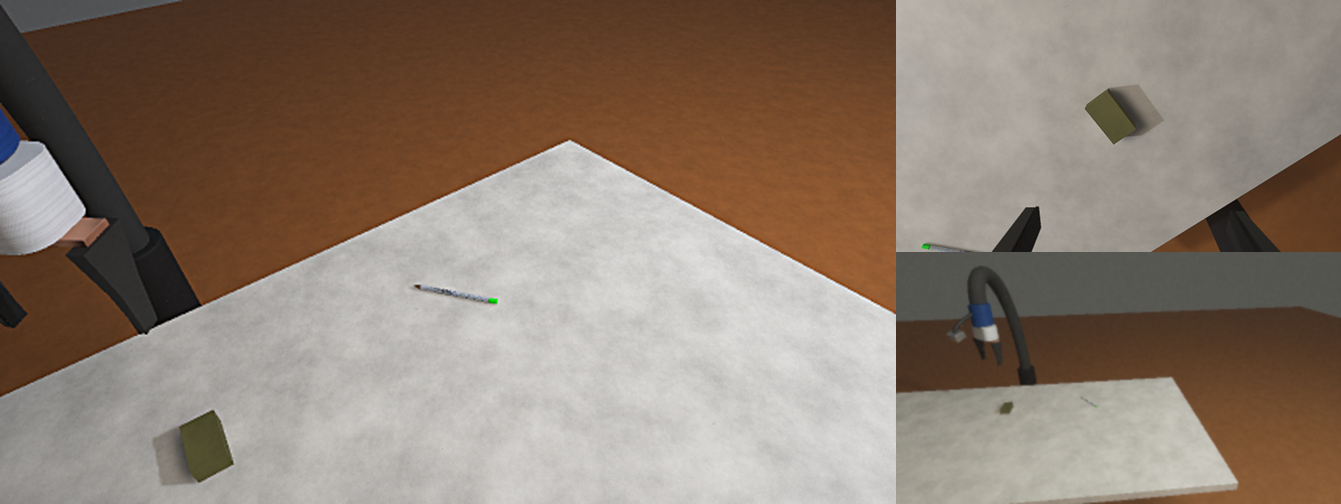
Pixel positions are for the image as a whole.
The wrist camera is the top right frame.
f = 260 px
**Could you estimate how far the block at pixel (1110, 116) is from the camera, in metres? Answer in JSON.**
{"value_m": 0.331}

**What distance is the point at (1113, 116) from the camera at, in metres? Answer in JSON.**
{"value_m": 0.331}

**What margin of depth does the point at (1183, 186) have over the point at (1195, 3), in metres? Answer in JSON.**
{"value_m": 0.083}

